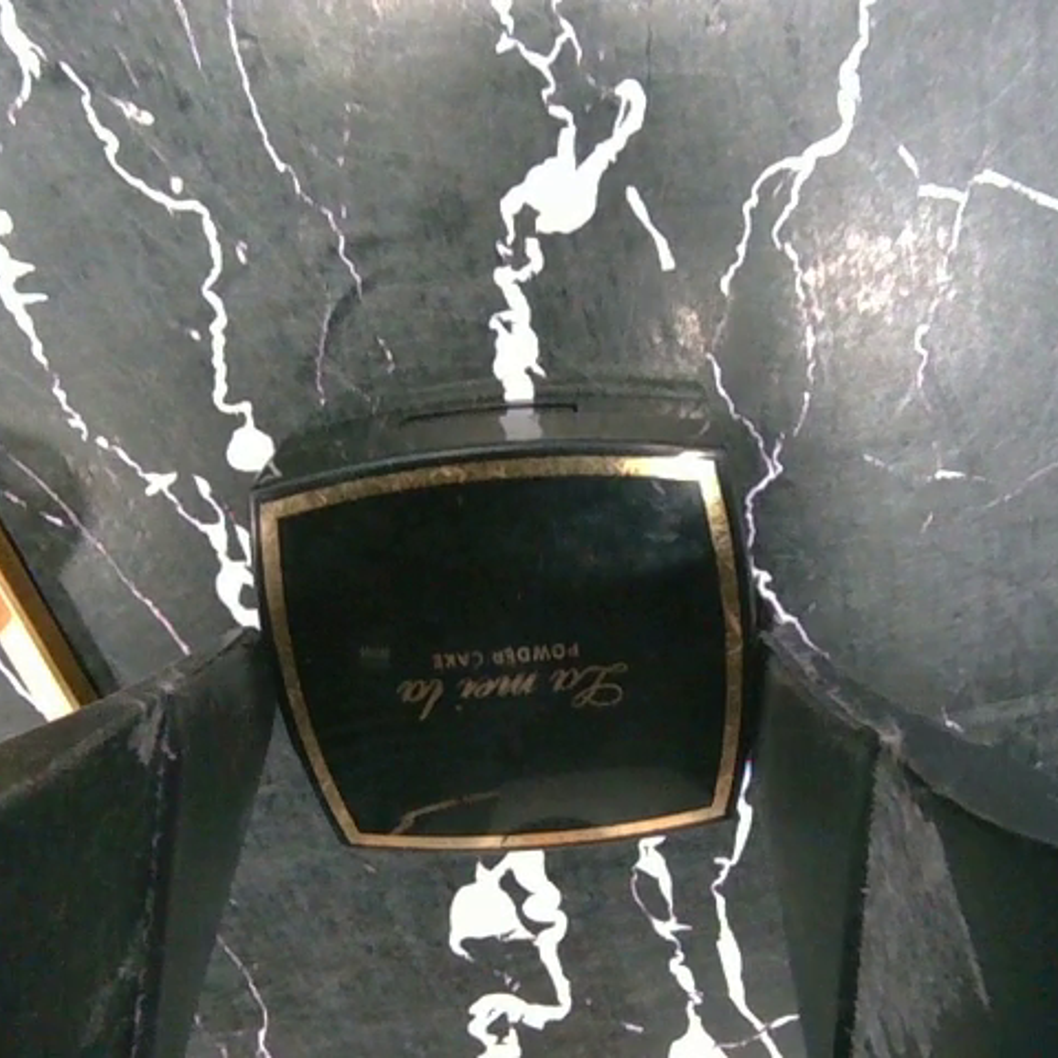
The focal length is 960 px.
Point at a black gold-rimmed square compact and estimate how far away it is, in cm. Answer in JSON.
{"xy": [510, 596], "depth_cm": 12.6}
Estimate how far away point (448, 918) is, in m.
0.179
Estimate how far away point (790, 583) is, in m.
0.147
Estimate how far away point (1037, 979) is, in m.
0.061
